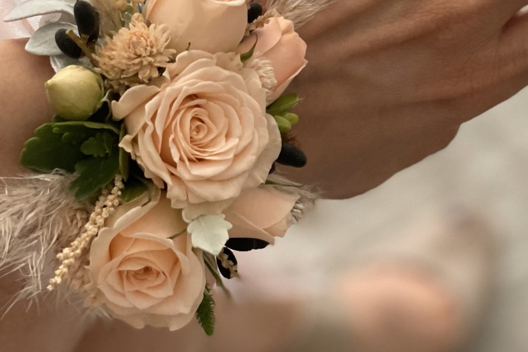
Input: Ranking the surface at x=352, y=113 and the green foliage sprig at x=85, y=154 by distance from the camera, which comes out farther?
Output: surface at x=352, y=113
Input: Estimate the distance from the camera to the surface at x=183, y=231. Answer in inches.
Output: 12.5
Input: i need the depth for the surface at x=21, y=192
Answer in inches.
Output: 12.3
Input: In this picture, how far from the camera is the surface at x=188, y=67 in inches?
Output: 12.4
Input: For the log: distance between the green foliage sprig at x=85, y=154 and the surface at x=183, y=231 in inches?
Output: 1.2
